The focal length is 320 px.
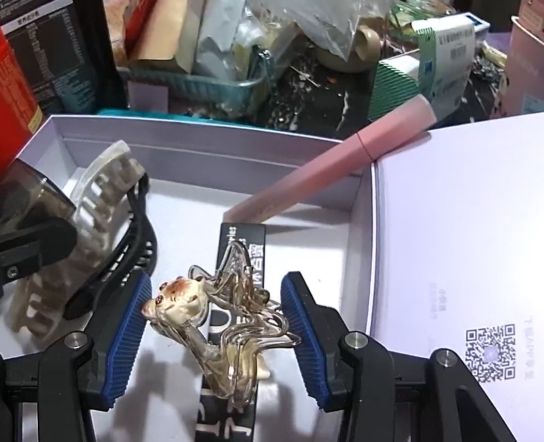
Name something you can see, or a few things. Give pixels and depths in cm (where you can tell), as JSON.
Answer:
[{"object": "black clip", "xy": [130, 255], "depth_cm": 16.0}, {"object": "pink tube", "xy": [332, 167], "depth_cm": 15.7}, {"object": "open box lid", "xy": [508, 255]}, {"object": "clear goldfish-shaped hair clip", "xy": [223, 327]}, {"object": "black carton", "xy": [229, 414], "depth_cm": 12.0}]

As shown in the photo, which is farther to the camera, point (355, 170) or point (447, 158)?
point (355, 170)

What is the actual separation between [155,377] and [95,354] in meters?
0.089

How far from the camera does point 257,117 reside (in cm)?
28.0

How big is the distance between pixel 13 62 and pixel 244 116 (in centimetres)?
19.4

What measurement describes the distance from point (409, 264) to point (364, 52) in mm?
258

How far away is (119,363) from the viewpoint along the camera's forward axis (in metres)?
0.074

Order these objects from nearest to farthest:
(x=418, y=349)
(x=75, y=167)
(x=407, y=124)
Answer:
(x=418, y=349) < (x=407, y=124) < (x=75, y=167)

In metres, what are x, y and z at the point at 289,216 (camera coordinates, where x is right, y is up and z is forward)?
(0.011, 0.003, 0.201)

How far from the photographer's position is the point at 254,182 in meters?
0.199

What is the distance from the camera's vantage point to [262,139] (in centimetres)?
17.2

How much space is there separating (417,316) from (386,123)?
0.297 ft

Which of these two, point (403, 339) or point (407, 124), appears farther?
point (407, 124)

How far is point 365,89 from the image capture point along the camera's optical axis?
1.033ft

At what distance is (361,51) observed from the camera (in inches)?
11.33

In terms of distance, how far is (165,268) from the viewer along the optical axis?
0.589ft

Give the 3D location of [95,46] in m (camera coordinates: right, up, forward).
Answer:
(-0.148, 0.152, 0.214)

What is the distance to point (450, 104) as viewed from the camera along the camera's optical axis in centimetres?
26.2
